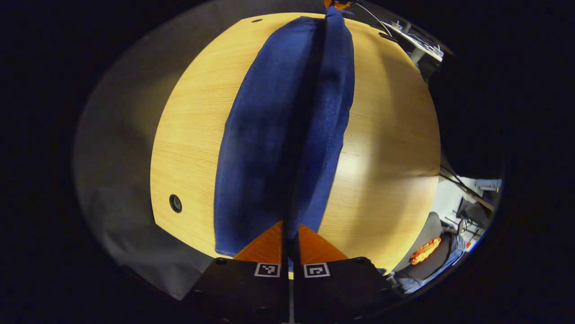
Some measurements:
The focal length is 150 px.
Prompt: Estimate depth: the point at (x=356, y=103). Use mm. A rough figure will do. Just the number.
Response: 244

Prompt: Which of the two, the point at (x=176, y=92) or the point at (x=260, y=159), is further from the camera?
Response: point at (x=176, y=92)

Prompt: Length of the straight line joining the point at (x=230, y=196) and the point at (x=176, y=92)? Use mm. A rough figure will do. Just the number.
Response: 445

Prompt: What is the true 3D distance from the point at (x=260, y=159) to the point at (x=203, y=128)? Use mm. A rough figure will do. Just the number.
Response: 181

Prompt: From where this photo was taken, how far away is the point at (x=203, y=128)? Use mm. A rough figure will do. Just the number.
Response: 296

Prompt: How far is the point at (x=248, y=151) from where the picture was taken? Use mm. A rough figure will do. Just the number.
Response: 260

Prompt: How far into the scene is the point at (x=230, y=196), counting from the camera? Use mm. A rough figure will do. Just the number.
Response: 269

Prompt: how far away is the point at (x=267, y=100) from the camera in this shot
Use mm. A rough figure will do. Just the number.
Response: 252

